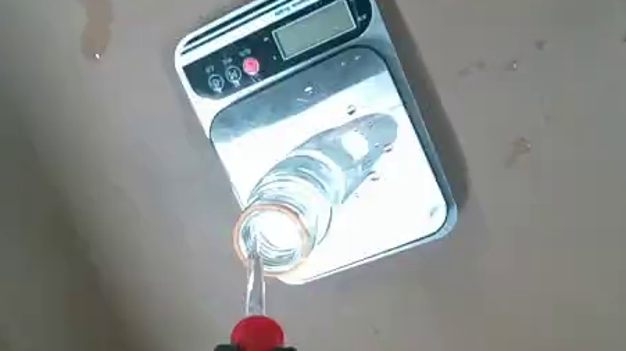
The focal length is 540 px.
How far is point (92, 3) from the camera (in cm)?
41.1
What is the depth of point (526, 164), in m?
0.382
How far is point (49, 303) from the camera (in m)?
0.500
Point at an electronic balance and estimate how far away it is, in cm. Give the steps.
Location: (321, 29)
Edges: (224, 167), (410, 90)
Apparent span = sqrt((410 - 224)**2 + (167 - 90)**2) = 201 px
True span ~ 14.1 cm
Distance from the camera = focal length * true span / apparent span = 540 * 14.1 / 201 = 37.9 cm
